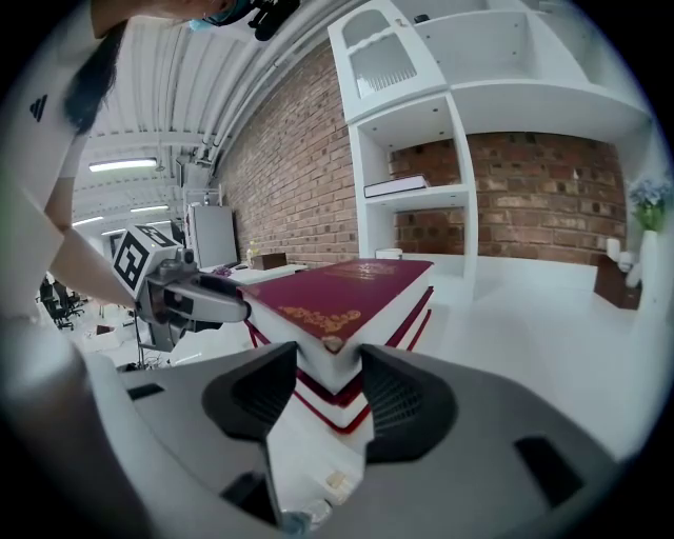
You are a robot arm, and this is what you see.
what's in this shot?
A wrist-style fisheye view of gripper jaws at the corner of a stack of dark red books on a white surface, with a second gripper on the left, a person at the edge, and white shelves against a brick wall.
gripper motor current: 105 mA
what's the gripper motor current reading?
105 mA
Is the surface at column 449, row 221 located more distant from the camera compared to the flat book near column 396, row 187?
yep
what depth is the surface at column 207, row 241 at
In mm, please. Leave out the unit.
1661
